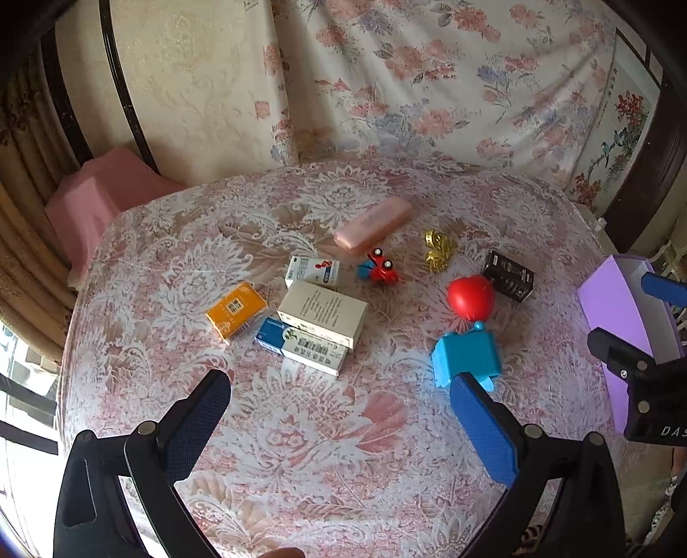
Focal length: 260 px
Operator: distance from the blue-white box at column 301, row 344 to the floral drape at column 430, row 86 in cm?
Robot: 75.0 centimeters
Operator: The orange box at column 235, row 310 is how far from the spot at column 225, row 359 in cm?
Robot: 6.8 centimeters
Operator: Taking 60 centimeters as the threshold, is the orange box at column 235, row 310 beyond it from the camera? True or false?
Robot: False
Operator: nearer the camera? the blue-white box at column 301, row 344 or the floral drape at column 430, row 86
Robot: The blue-white box
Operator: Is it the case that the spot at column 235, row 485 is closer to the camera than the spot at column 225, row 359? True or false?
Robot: True
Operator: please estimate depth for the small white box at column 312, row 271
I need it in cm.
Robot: 34.9 centimeters
